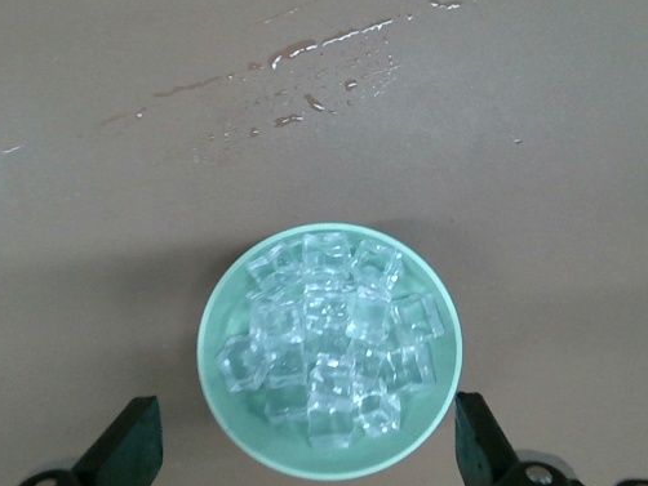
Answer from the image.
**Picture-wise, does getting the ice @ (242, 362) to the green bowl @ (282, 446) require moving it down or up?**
down

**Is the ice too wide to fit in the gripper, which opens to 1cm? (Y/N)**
Y

